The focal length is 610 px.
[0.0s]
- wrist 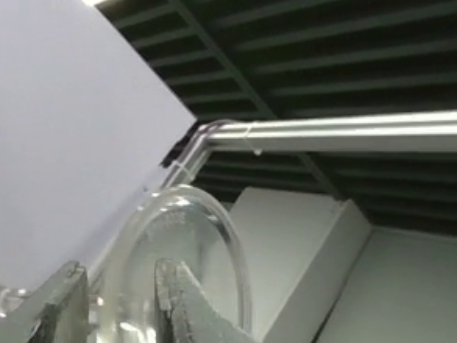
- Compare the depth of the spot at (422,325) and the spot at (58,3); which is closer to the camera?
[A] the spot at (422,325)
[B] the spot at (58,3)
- [B]
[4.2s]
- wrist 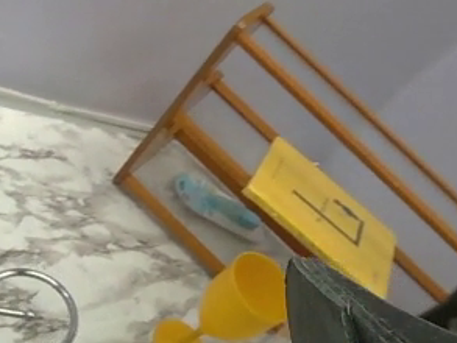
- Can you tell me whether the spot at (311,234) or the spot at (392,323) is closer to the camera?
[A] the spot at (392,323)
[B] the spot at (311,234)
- [A]
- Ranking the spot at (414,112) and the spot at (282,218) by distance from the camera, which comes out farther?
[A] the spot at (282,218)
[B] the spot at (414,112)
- [B]
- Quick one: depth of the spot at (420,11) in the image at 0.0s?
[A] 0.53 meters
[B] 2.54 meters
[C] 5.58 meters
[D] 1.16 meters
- [B]
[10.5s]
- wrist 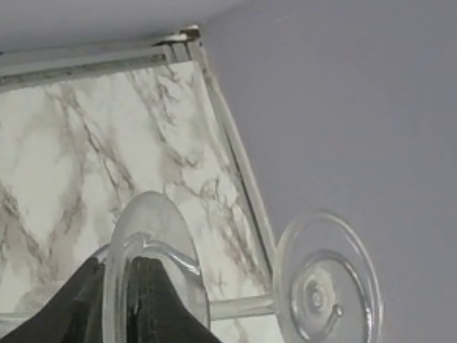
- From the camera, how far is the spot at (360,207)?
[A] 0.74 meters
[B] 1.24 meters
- [A]
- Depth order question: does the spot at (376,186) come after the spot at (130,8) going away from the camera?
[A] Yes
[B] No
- [A]
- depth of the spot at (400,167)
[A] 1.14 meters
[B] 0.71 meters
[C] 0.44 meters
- [B]
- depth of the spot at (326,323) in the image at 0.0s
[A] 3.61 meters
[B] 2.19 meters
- [A]
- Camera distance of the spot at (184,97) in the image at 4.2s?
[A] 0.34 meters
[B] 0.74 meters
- [B]
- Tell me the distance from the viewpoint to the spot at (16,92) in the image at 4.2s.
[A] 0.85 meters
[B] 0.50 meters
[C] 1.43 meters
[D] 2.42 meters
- [A]
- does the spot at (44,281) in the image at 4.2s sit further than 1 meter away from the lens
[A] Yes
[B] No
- [B]
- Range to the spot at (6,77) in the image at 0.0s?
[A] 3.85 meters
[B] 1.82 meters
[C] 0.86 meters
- [C]
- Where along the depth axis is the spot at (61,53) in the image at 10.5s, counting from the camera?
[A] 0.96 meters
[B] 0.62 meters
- [B]
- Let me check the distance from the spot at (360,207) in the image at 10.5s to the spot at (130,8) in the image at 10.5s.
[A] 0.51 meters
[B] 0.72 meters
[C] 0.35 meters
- [C]
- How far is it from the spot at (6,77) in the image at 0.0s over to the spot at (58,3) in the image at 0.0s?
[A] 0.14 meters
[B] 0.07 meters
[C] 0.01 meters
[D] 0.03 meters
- [A]
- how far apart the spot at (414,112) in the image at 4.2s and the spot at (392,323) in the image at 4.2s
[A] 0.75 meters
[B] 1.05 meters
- [B]
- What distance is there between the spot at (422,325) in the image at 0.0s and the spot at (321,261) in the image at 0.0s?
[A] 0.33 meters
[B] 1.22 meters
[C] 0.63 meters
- [C]
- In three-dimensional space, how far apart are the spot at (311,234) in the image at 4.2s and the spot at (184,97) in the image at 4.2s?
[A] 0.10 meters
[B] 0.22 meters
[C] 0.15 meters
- [B]
